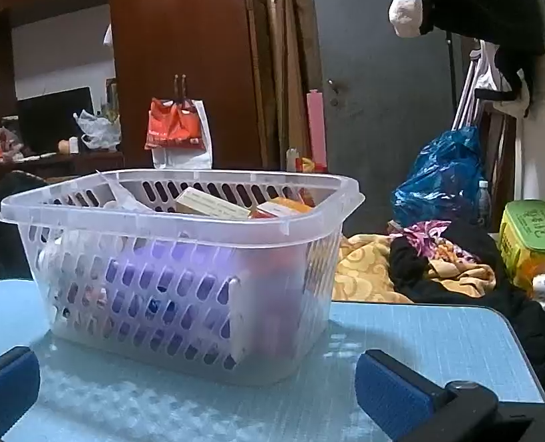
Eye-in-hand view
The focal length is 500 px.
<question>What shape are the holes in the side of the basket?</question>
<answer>Elongated, slanted ovals.</answer>
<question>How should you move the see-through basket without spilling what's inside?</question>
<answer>Grip it firmly by the rim and keep it level as you lift it slowly.</answer>
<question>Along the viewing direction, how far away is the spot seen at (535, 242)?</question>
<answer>111 cm.</answer>
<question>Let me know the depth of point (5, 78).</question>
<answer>314 cm.</answer>
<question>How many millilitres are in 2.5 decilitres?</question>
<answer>250 millilitres.</answer>
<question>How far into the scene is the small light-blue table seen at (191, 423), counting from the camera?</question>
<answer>31 cm.</answer>
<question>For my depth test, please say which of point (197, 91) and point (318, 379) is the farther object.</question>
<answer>Point (197, 91).</answer>
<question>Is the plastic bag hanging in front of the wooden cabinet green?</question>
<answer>No, it's orange-red.</answer>
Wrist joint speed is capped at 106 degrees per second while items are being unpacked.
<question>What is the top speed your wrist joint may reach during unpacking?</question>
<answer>Your wrist joint may reach at most 106 degrees per second.</answer>
